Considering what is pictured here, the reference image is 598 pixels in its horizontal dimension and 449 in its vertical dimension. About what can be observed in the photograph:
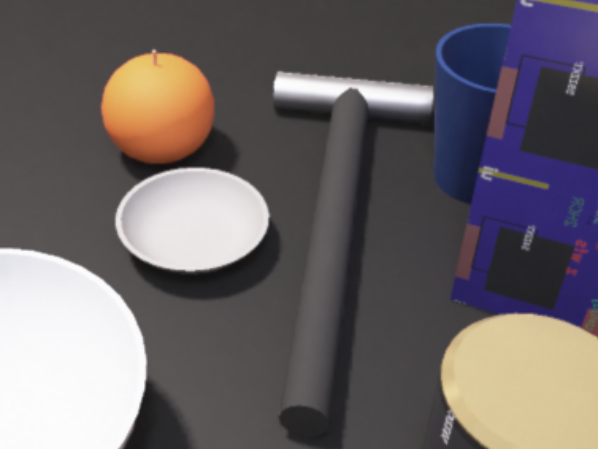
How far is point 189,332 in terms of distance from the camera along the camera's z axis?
1.647 ft

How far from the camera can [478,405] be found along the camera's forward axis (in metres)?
0.34

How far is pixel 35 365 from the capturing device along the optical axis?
1.530 ft

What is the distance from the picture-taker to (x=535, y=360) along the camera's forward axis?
1.173 feet

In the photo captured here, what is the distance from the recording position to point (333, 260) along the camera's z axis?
1.686ft
